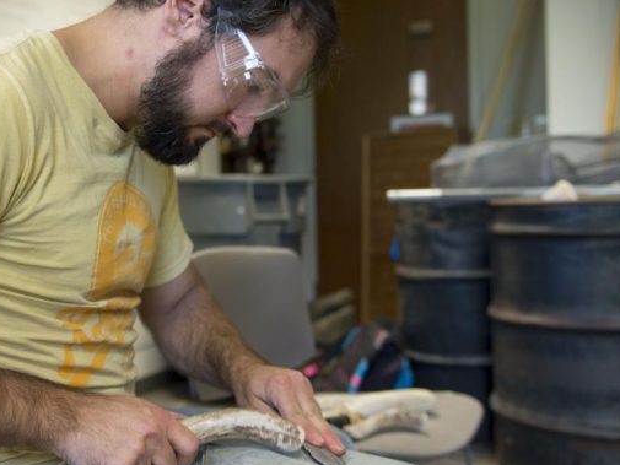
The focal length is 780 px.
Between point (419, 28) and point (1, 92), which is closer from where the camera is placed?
point (1, 92)

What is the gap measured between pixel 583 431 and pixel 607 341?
27cm

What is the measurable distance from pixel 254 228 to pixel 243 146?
1214mm

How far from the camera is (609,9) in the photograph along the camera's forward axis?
3.82 m

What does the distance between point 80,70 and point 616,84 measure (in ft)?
10.7

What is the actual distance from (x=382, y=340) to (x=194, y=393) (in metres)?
1.29

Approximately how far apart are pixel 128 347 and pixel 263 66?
428mm

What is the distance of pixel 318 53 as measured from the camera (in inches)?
44.6

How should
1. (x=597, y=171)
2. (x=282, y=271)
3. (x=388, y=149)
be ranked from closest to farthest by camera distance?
(x=282, y=271) < (x=597, y=171) < (x=388, y=149)

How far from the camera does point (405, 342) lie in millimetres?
3092

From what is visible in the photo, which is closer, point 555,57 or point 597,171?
point 597,171

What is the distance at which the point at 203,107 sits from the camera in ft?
3.42

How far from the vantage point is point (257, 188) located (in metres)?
4.16

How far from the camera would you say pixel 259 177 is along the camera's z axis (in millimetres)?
4094

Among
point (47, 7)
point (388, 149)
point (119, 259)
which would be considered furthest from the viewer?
point (388, 149)

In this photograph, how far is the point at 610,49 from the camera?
383cm

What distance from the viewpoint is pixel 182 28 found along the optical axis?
1.01 m

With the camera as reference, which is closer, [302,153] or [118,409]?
[118,409]

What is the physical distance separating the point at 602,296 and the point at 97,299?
69.2 inches

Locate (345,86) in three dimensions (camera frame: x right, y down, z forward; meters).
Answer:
(0.25, -1.03, 5.56)

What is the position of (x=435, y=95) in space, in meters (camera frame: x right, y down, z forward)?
(0.83, -0.93, 5.35)

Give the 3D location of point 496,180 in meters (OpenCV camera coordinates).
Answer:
(0.71, -0.20, 3.09)

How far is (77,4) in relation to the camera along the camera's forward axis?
3747 millimetres
